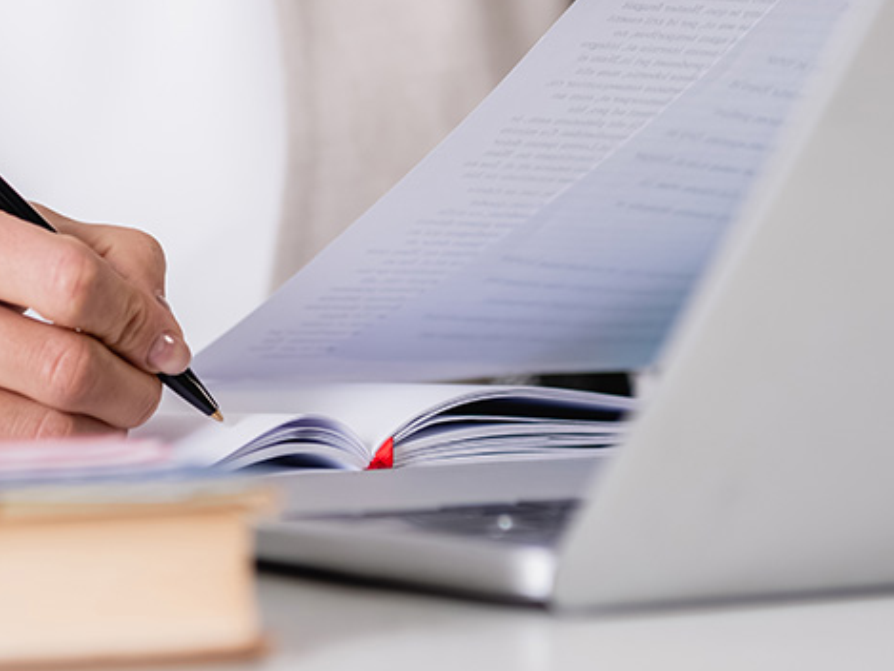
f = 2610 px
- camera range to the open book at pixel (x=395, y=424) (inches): 29
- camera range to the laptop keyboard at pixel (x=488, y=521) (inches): 22
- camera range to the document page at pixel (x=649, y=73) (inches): 24
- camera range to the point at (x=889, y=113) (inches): 19
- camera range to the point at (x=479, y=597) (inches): 21
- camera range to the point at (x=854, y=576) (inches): 21
